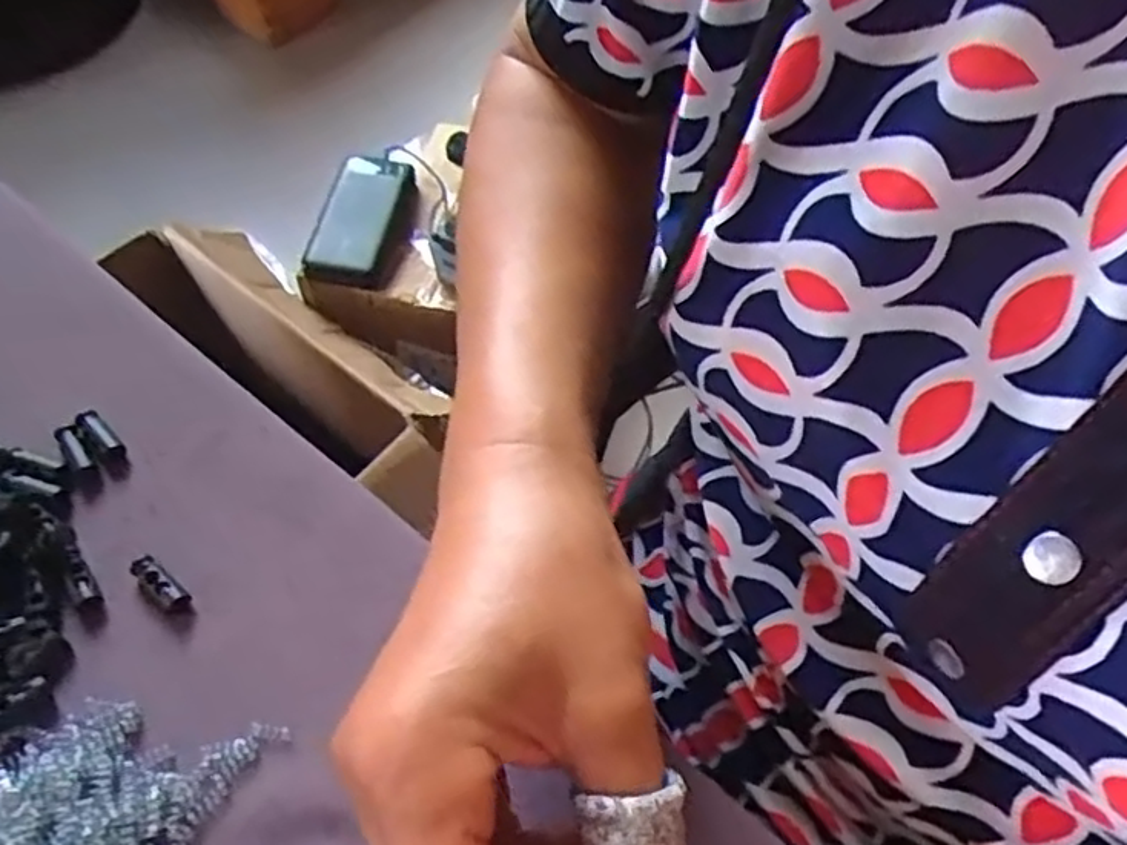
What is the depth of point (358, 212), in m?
0.869
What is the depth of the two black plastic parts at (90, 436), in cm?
34.4
